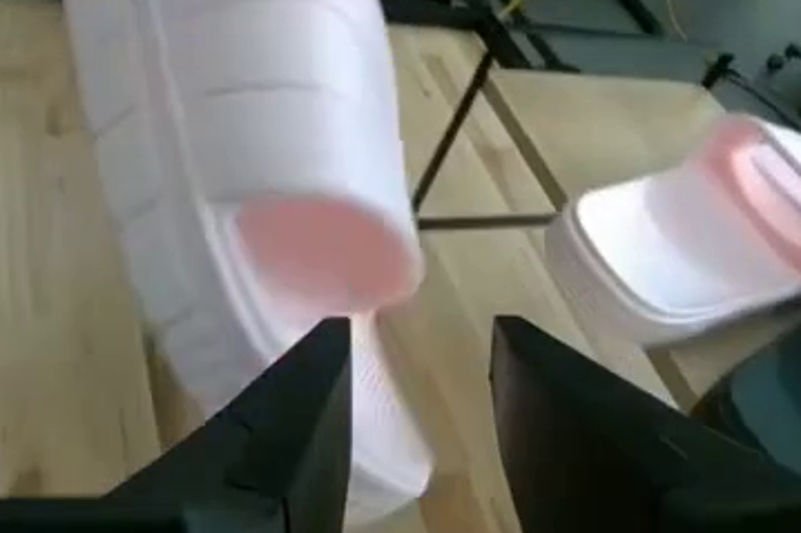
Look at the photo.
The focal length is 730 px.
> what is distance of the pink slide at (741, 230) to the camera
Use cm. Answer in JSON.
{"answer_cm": 36.5}
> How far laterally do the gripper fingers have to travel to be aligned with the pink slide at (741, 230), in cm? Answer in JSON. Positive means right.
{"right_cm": 18.0}
